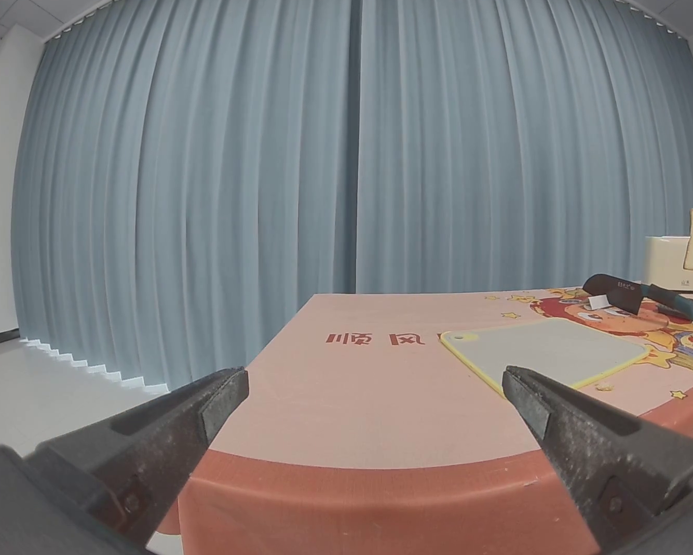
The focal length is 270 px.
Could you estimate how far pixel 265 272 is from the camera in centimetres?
124.9

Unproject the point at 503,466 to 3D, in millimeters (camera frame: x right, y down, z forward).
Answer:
(102, 132, 149)

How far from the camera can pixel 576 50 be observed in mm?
918

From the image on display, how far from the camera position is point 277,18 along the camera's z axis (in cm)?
104.1

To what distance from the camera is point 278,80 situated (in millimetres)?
1107

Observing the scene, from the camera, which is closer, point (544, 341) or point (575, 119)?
point (544, 341)

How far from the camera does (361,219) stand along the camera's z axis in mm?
1136

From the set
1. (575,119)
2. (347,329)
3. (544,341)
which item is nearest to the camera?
(544,341)

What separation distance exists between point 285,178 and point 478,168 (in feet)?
2.956

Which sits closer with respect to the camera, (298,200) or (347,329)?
(347,329)

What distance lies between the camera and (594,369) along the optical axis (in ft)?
0.763

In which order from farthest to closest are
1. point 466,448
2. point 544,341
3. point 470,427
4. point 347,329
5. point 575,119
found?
point 575,119, point 347,329, point 544,341, point 470,427, point 466,448

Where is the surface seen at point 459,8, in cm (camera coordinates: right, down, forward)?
(61.1, -147.5, 97.4)

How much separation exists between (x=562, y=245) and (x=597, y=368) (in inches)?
48.09

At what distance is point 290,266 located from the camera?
121.3 centimetres

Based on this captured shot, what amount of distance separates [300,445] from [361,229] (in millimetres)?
1013

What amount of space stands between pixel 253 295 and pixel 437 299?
916mm

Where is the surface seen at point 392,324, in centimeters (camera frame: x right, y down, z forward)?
(8.0, 8.2, 47.1)

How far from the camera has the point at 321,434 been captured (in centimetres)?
20.3

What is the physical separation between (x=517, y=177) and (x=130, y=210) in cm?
204.0

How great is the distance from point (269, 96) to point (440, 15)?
1024 mm

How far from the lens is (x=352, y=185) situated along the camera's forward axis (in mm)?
1148
